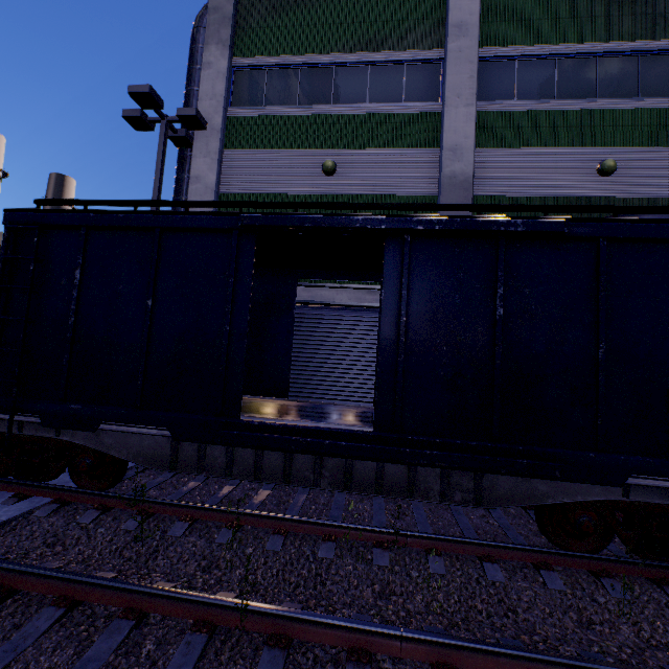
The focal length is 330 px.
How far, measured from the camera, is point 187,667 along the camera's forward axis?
288cm

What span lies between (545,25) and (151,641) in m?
16.4

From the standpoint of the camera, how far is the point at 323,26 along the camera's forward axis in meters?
11.1

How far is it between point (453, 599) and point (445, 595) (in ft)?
0.30

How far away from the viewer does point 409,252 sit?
4.99m

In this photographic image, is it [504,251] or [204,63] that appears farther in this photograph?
[204,63]

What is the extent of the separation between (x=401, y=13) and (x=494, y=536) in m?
14.8

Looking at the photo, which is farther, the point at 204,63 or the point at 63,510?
the point at 204,63

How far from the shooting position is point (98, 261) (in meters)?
5.57

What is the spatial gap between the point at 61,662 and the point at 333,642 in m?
2.36

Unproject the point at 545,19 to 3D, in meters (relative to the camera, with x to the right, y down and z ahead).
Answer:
(6.47, -9.69, 10.28)

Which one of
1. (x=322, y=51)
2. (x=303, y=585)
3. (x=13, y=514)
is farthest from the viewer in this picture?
(x=322, y=51)

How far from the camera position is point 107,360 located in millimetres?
5402

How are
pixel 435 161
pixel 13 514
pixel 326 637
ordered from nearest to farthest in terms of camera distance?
pixel 326 637
pixel 13 514
pixel 435 161

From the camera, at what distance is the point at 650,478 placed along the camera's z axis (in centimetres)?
438

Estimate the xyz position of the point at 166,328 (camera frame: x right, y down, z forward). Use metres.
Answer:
(-2.67, -0.09, 5.33)

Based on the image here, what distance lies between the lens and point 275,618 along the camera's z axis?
3.30 m

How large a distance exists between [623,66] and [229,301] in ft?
44.7

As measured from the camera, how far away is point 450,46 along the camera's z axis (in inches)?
407

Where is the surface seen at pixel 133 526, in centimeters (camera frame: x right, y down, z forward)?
(-305, 291, 507)

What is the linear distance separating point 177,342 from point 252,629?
3.81 meters

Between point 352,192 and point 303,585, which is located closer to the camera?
point 303,585

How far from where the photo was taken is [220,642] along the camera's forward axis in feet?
10.4
